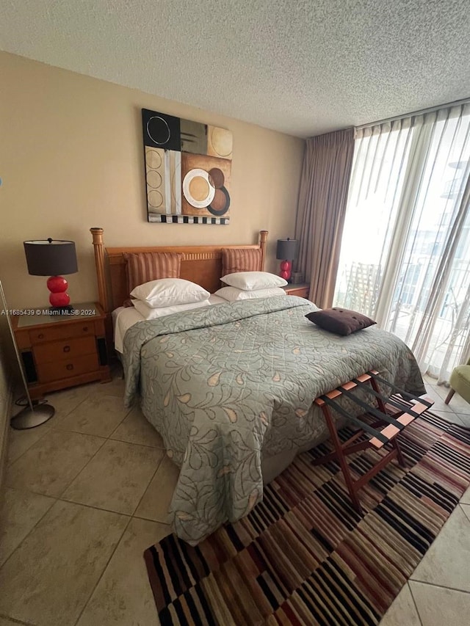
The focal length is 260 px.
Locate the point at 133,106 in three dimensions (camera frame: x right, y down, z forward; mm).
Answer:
(-898, -1823, 2330)

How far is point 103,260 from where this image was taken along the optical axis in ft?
8.18

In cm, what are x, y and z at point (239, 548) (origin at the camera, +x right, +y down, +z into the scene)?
(2, 112, 125)

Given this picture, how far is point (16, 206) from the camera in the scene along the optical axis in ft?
6.75

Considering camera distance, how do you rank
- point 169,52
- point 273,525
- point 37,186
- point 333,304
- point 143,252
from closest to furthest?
point 273,525 → point 169,52 → point 37,186 → point 143,252 → point 333,304

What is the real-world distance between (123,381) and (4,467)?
100cm

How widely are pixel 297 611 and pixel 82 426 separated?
166cm

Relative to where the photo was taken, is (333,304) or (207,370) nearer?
(207,370)

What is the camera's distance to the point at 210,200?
293 cm

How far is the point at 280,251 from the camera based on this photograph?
11.4 ft

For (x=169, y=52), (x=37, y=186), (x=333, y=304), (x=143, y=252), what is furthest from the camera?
(x=333, y=304)

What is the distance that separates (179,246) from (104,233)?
0.73 metres

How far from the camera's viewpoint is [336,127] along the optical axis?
2988 millimetres

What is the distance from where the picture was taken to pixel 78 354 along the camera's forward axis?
88.1 inches

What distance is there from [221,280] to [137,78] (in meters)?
1.90

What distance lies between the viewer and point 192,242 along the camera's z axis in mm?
2984

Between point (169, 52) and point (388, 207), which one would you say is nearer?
point (169, 52)

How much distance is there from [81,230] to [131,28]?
1449 millimetres

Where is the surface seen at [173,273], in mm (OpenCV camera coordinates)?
(-623, -403, 2680)

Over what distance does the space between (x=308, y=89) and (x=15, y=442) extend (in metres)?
3.42

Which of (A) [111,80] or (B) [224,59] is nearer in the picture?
(B) [224,59]

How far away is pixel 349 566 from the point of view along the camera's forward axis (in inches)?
47.4

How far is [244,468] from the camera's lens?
1.17 meters
